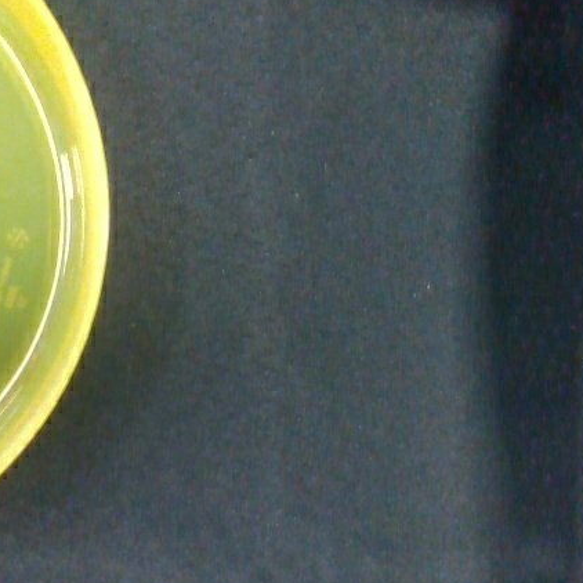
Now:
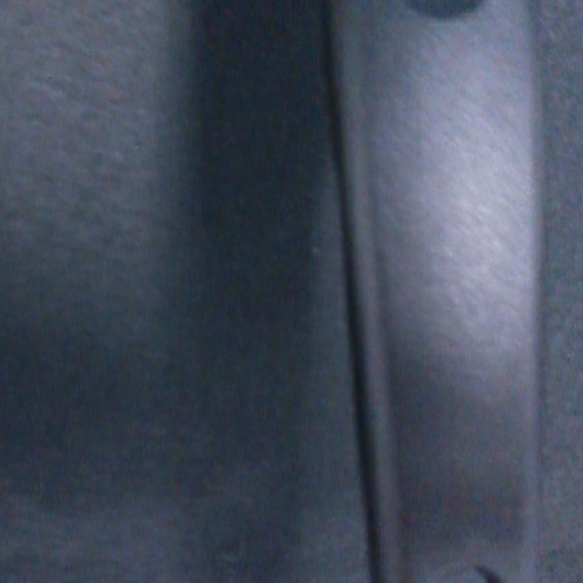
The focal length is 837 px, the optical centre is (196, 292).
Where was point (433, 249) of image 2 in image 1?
out of view
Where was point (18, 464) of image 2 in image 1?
[358, 528]
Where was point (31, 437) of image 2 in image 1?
[367, 507]
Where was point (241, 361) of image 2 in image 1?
[528, 451]
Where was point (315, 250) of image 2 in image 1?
out of view
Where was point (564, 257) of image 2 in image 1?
out of view
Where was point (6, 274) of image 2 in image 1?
[347, 384]
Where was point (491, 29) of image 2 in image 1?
out of view
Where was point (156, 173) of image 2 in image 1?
[462, 308]
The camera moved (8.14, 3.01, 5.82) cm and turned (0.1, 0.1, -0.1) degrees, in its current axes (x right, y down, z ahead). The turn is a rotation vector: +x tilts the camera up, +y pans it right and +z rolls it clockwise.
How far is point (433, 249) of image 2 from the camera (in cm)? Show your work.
Match in image 1: out of view, so can't triangulate
Estimated depth: about 12.1 cm
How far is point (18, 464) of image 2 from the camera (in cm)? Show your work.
Match in image 1: (358, 528)
Lens distortion: small
Without the rotation = (358, 528) rotated by (-0.1, -0.1, 0.1) degrees = (356, 530)
Shift in x = 356 - 18 = 338 px
Pixels from centre = 356 - 196 = 160 px
Depth = (focal length * move right - pixels from centre * move ahead) / shift = (837 * 8.14 - 160 * 5.82) / 338 = (6813.18 - 931.2) / 338 = 5881.98 / 338 = 17.4 cm
